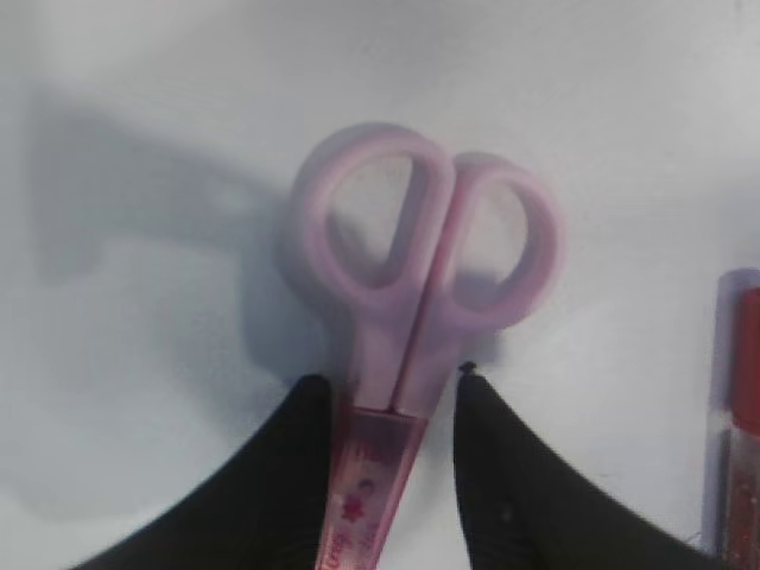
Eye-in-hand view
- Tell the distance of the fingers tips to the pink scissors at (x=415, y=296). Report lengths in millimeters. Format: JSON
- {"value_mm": 27}
